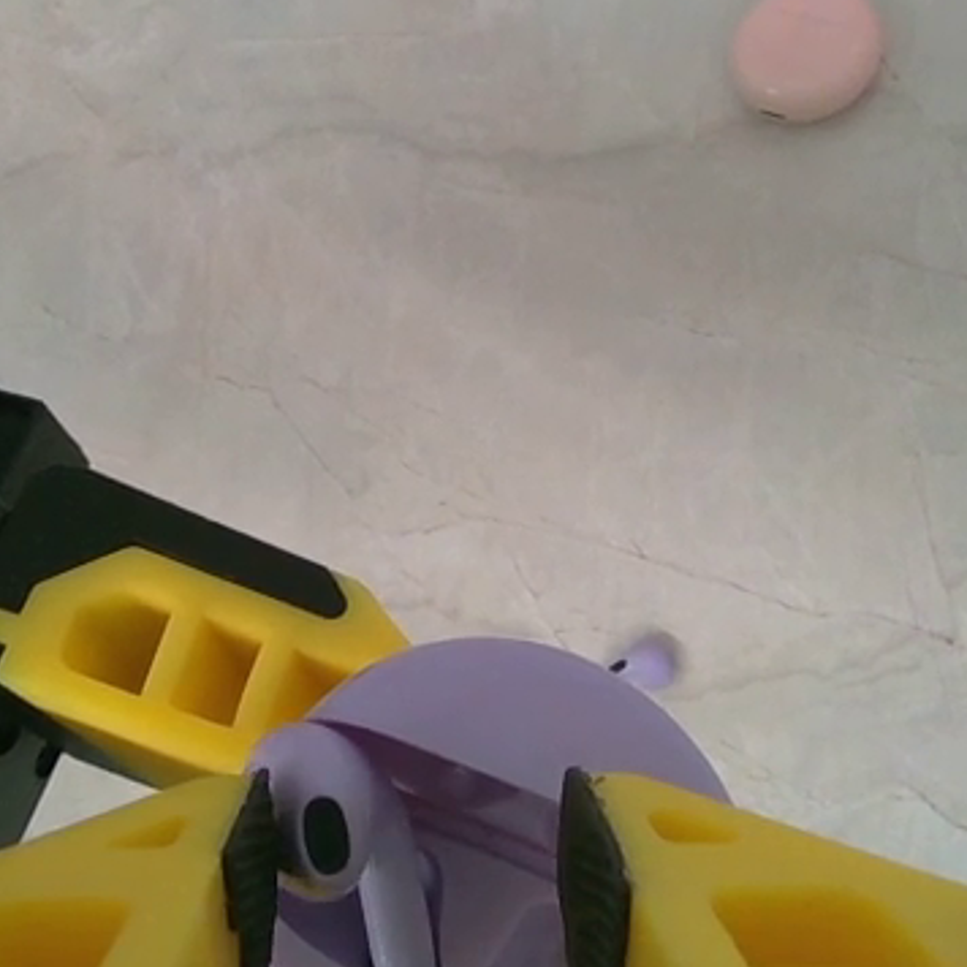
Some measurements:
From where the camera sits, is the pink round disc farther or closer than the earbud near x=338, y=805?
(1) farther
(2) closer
1
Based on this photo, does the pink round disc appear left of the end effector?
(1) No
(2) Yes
1
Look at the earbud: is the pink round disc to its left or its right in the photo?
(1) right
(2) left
1
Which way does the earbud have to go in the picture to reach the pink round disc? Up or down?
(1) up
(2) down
1
